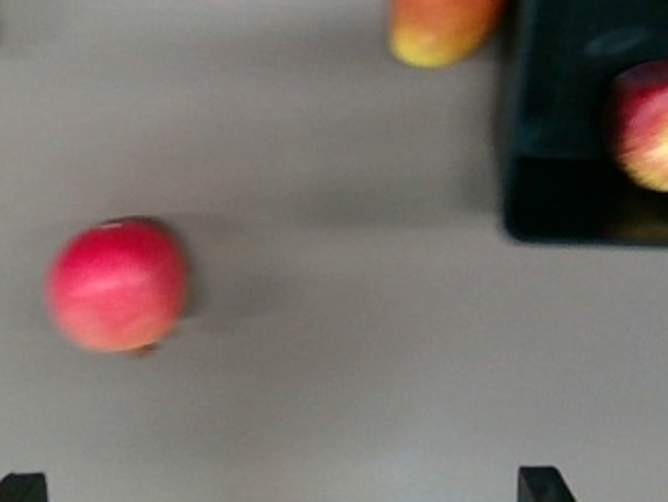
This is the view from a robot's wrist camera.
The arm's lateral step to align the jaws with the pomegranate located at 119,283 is 11.6 cm to the left.
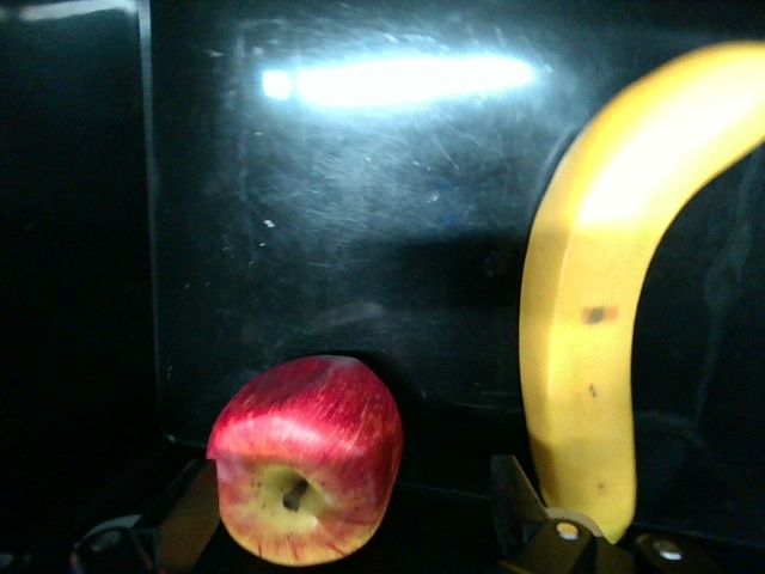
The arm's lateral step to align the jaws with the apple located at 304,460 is 1.6 cm to the left.
